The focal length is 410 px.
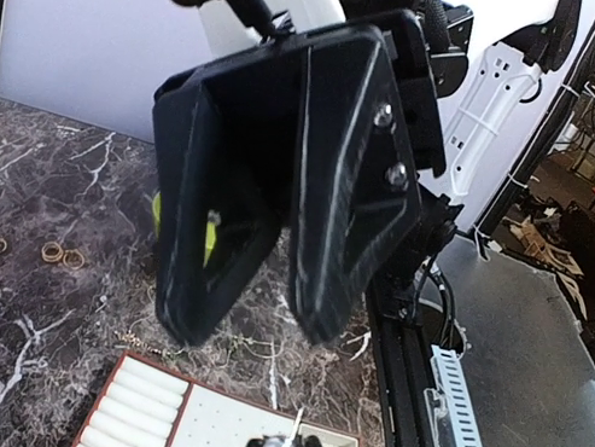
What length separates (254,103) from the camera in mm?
131

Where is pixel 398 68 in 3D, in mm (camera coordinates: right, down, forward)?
(36, -54, 135)

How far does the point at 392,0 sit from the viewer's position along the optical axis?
188 millimetres

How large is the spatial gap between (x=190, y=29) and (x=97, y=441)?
0.585m

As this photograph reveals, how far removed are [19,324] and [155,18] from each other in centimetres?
50.6

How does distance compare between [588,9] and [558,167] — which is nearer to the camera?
[588,9]

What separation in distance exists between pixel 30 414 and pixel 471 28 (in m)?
0.425

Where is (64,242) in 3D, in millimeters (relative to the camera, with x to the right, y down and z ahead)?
(-246, 19, 390)

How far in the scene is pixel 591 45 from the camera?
55.4 centimetres

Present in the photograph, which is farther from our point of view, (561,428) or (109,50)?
(109,50)

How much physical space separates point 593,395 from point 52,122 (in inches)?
38.73

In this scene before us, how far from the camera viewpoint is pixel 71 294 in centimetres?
34.5

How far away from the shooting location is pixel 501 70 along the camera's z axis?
40.4cm

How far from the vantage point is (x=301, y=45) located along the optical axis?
118 millimetres

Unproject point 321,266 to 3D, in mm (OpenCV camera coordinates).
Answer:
(5, 8, 81)

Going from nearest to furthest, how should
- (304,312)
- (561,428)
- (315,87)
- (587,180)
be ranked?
(304,312), (315,87), (561,428), (587,180)

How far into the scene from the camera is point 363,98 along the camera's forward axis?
0.099 meters

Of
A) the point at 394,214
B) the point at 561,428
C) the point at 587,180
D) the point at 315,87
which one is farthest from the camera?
the point at 587,180

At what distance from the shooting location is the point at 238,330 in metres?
0.397

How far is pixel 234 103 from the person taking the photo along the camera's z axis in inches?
5.22

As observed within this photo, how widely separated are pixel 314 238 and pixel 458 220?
76.1 centimetres

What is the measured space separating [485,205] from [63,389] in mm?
752
